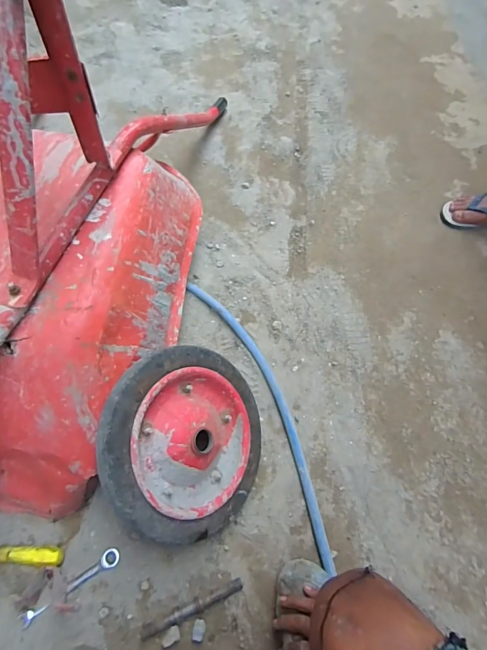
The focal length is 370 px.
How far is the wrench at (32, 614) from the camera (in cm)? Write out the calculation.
Edge pixels: (23, 625), (119, 552)
Real size parallel to the image plane: about 19.2 cm
Size in the image = sqrt((119 - 23)^2 + (625 - 552)^2) = 121 px
Depth = focal length * real size / size in the image = 370 * 19.2 / 121 = 58.7 cm
